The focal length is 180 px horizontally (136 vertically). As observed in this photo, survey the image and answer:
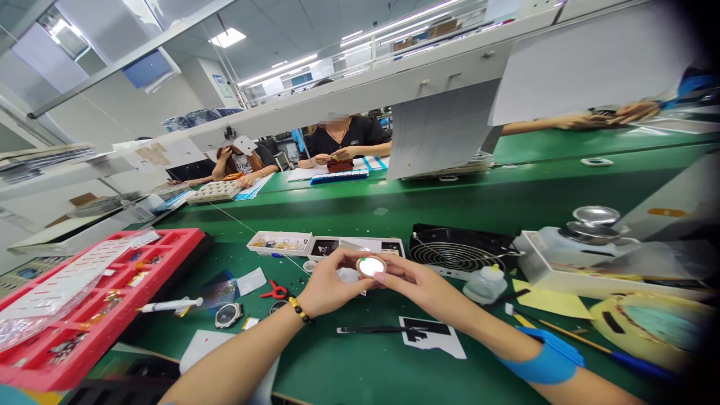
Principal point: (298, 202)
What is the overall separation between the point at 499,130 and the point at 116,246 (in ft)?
4.015

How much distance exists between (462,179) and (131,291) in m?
0.985

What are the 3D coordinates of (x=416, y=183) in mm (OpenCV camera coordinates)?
(444, -94, 660)

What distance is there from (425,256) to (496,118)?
0.279m

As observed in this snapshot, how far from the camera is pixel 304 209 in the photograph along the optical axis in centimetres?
117.3

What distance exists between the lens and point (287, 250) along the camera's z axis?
0.446m

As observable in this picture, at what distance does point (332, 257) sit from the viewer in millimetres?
271

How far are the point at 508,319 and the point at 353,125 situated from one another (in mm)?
1025

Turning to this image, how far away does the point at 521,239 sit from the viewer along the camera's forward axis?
0.310 meters

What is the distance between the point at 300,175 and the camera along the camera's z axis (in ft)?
3.182

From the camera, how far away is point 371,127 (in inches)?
34.94

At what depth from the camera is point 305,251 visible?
0.424 meters

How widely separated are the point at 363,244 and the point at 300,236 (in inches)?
6.62

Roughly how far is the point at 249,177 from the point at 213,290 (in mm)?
805

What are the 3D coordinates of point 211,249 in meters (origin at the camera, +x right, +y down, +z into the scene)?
(-0.282, 0.204, 0.564)

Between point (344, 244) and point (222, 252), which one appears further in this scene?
point (222, 252)

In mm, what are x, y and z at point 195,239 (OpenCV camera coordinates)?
(-285, 137, 485)

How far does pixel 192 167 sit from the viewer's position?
146.3 centimetres

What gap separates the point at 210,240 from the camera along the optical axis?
61.5 centimetres
